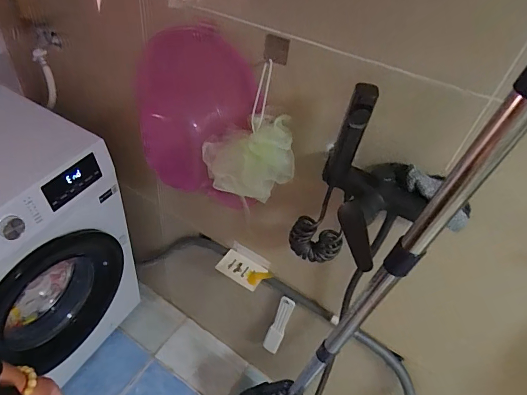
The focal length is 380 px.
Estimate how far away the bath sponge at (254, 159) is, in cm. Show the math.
Edges: (202, 158), (295, 158)
True span ≈ 16.3 cm
Span in pixels = 295 - 202 = 93 px
Depth = focal length * true span / span in pixels = 380 * 16.3 / 93 = 66.6 cm
